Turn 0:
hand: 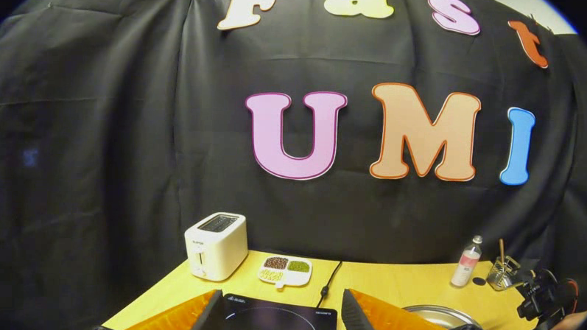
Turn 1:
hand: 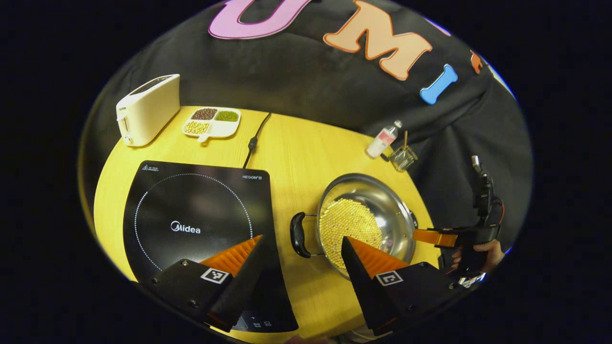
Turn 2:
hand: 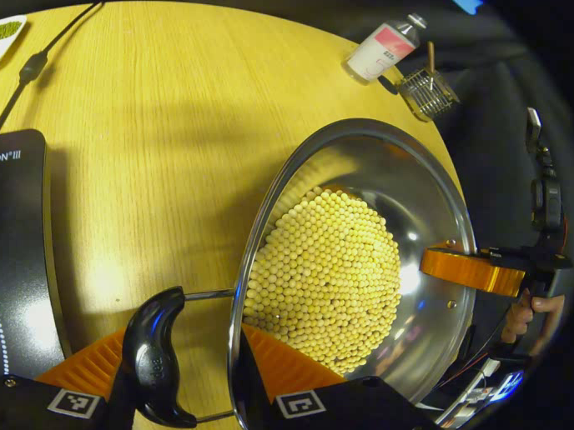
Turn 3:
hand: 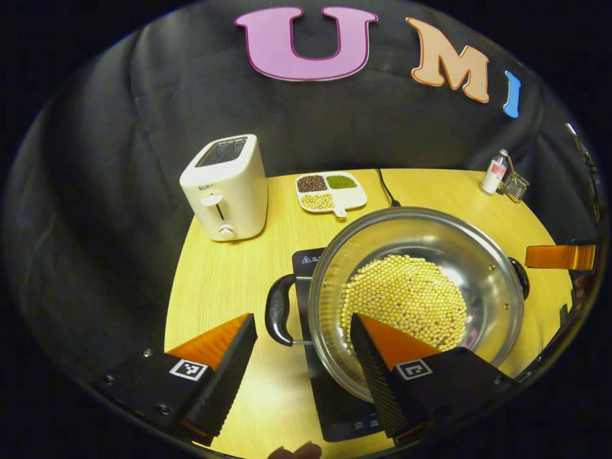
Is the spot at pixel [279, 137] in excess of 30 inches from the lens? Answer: Nope
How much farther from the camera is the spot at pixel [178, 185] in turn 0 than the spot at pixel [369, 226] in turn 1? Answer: 17.4 inches
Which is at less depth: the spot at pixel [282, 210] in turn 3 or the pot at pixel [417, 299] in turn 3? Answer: The pot at pixel [417, 299] in turn 3
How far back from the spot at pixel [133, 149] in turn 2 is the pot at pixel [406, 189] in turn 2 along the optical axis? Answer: Approximately 2.3 inches
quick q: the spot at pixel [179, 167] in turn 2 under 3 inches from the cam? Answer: Nope
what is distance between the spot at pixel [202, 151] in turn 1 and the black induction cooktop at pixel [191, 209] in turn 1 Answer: Approximately 7.2 inches
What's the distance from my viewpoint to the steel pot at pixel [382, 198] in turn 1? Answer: Approximately 13.8 inches
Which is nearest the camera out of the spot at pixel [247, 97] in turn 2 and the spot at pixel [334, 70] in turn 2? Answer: The spot at pixel [247, 97] in turn 2
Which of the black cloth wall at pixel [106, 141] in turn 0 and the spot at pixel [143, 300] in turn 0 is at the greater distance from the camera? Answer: The black cloth wall at pixel [106, 141] in turn 0
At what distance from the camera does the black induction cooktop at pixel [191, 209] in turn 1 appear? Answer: Approximately 6.9 inches
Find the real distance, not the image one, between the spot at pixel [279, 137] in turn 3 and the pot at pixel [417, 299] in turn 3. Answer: Approximately 18.0 inches
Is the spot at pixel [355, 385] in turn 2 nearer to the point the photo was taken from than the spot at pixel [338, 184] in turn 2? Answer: Yep
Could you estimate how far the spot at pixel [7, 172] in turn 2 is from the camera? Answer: Approximately 3.2 inches
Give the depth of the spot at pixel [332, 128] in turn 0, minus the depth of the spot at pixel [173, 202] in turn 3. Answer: 6.4 inches
